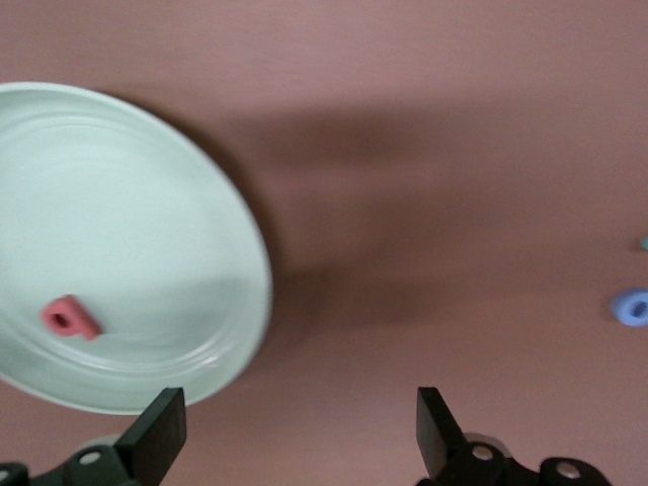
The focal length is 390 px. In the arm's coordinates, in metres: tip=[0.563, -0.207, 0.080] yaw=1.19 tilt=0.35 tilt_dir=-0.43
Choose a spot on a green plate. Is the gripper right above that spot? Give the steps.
Green plate: at (133, 203)
Spot straight below the gripper: (312, 288)
Offset right in the picture ≈ -0.098 m
Offset up in the picture ≈ 0.058 m
Picture right, in the arm's axes = (cos(yaw), sin(yaw)) = (cos(1.19), sin(1.19)) = (0.372, 0.928)
Picture up, in the arm's axes = (-sin(yaw), cos(yaw)) = (-0.928, 0.372)
Move = offset right · picture right + offset up · picture up = -0.098 · (0.372, 0.928) + 0.058 · (-0.928, 0.372) = (-0.090, -0.069) m
Target = tip + move = (0.563, -0.207) + (-0.090, -0.069) = (0.473, -0.276) m
Distance to move = √((-0.090)² + (-0.069)²) = 0.113 m
Lined up (within 0.02 m)? 0.113 ≥ 0.02, so no
